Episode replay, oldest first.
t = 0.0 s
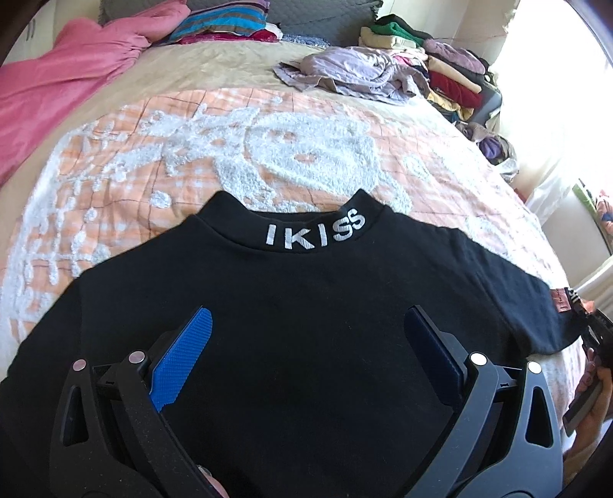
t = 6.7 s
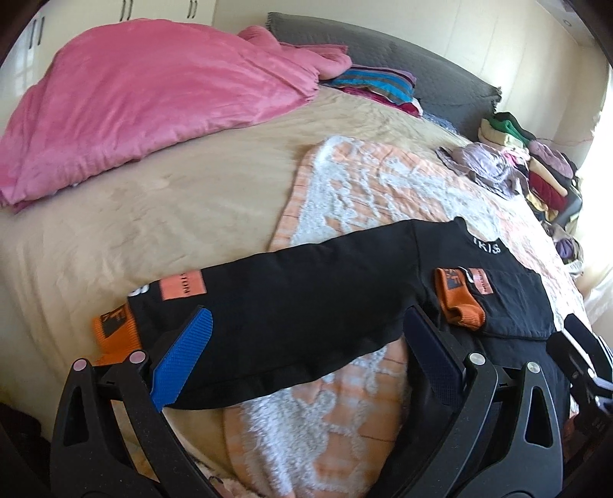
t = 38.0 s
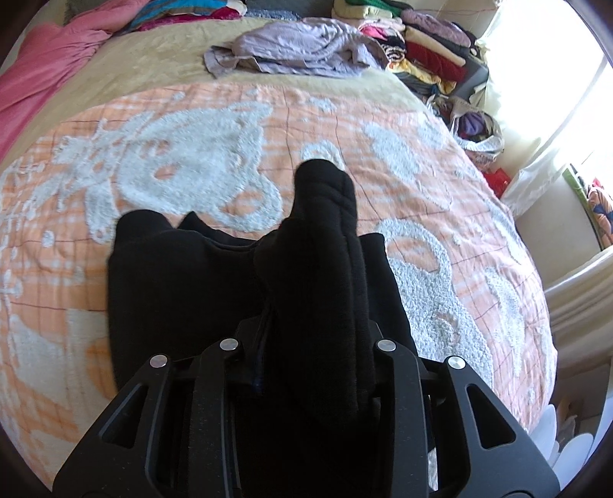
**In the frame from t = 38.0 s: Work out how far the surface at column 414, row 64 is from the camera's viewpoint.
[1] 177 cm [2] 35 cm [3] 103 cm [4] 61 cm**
[3] 103 cm

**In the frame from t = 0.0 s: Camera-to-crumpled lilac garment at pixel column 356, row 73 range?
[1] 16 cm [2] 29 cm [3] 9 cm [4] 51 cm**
[4] 51 cm

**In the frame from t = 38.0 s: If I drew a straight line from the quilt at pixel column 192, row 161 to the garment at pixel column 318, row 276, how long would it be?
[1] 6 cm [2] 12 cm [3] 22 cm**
[3] 22 cm

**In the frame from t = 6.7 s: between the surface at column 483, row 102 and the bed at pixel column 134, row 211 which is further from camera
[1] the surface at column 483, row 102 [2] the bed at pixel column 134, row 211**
[1] the surface at column 483, row 102

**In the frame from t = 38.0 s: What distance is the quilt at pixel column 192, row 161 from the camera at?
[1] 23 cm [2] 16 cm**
[1] 23 cm

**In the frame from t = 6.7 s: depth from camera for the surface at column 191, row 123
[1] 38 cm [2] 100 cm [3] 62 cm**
[1] 38 cm

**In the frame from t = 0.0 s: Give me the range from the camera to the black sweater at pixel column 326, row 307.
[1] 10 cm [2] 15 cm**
[2] 15 cm

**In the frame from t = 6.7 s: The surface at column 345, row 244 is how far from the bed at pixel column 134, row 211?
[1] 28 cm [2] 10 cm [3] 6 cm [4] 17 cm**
[1] 28 cm

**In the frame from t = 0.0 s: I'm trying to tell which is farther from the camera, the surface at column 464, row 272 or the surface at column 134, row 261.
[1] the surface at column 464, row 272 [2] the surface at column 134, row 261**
[1] the surface at column 464, row 272

